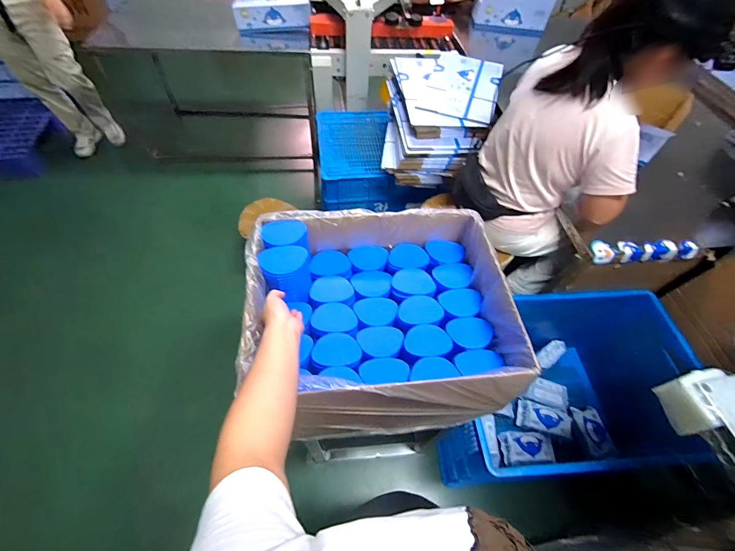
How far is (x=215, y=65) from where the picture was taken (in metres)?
2.32

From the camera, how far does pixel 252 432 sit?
1.297 feet

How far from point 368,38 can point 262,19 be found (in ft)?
2.04

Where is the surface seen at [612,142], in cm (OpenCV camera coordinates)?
(59.2, -32.2, 80.5)

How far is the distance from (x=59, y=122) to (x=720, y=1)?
2.94 metres

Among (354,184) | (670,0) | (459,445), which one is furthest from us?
(354,184)

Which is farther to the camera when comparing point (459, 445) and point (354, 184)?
point (354, 184)

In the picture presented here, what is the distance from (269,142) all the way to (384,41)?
125.6 cm

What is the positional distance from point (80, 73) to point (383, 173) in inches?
70.92

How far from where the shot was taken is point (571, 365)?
1.52 meters

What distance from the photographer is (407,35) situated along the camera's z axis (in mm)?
1763

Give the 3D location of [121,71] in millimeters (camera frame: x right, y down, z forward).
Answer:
(-1526, -1268, 2065)

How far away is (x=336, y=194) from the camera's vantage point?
5.175ft

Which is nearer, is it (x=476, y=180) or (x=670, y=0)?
(x=670, y=0)

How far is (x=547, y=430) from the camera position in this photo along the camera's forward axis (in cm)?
128.9

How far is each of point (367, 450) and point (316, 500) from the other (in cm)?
24.4

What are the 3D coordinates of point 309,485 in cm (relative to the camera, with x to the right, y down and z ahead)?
(-20.9, 75.2, 119.4)

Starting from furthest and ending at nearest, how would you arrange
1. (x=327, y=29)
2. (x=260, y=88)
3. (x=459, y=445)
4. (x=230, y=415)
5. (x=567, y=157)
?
(x=260, y=88)
(x=327, y=29)
(x=459, y=445)
(x=567, y=157)
(x=230, y=415)

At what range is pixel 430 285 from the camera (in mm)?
751

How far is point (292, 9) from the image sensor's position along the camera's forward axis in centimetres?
168.8

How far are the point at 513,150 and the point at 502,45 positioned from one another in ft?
4.59

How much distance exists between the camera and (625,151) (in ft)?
2.67

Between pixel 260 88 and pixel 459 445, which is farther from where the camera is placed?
pixel 260 88
